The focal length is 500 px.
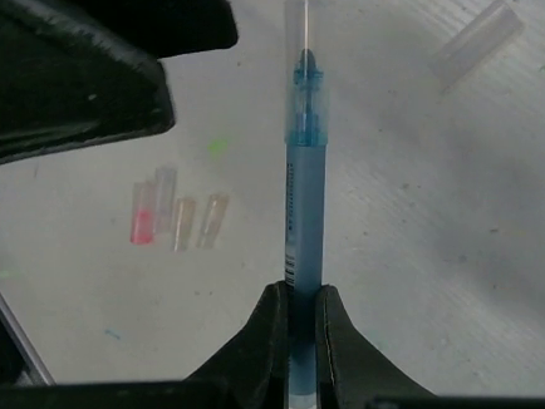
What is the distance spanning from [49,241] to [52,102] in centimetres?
33.5

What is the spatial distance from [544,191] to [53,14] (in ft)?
0.614

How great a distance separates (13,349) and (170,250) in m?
0.197

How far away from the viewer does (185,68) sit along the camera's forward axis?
301 mm

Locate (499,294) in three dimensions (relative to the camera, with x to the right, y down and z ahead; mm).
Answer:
(98, 39, 207)

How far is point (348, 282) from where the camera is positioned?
24.7cm

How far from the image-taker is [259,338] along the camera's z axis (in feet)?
0.316

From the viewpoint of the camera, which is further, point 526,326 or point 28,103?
point 526,326

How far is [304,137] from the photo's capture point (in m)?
0.131

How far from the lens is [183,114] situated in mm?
304

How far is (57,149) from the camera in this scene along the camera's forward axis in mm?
91

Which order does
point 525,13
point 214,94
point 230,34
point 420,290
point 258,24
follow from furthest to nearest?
point 214,94 → point 258,24 → point 420,290 → point 525,13 → point 230,34

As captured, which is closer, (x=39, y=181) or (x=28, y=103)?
(x=28, y=103)

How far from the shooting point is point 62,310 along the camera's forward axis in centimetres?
38.7

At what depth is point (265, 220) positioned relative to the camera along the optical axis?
274mm

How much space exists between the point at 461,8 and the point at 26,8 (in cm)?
18.5

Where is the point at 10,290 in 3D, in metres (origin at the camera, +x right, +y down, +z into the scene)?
(-0.218, 0.072, 0.426)

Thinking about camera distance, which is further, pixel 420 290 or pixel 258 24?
pixel 258 24

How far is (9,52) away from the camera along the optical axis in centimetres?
8.2

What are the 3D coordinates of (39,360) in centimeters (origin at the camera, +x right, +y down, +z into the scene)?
(-18.5, 12.5, 40.6)

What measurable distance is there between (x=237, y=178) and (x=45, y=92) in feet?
0.651

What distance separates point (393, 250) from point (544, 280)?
66 millimetres

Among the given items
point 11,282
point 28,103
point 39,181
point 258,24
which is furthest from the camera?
point 11,282
